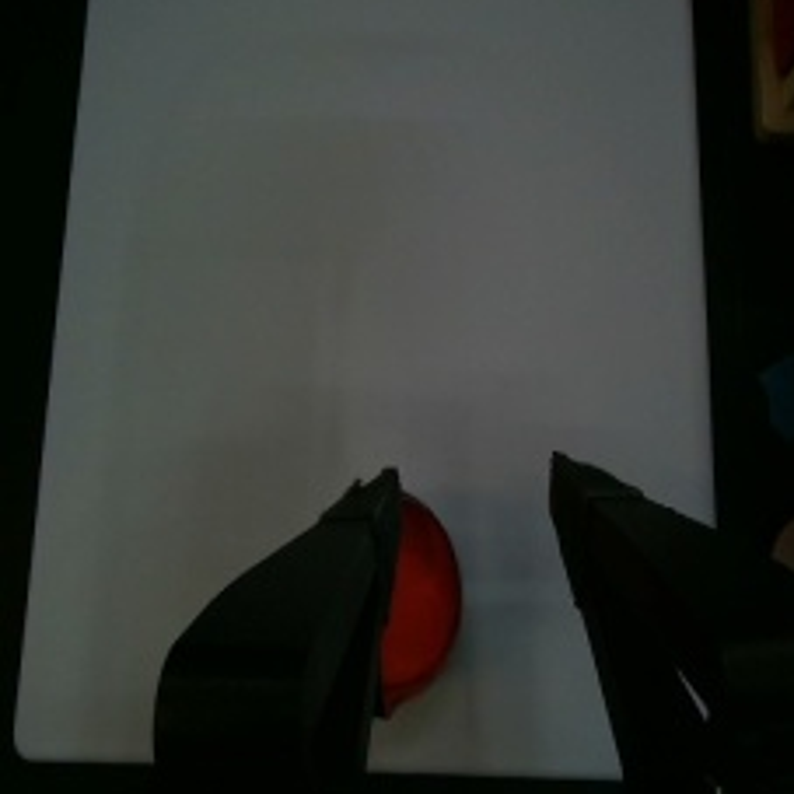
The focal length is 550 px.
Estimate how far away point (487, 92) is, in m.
0.24
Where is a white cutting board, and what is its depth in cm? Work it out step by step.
Pixel: (386, 222)
Edge pixels: (54, 355), (704, 381)
Span in pixels = sqrt((704 - 54)^2 + (381 - 355)^2) = 651 px
True span ≈ 27.4 cm
Distance from the camera = focal length * true span / span in pixels = 550 * 27.4 / 651 = 23.1 cm
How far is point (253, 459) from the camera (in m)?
0.22
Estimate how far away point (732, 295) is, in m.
0.23
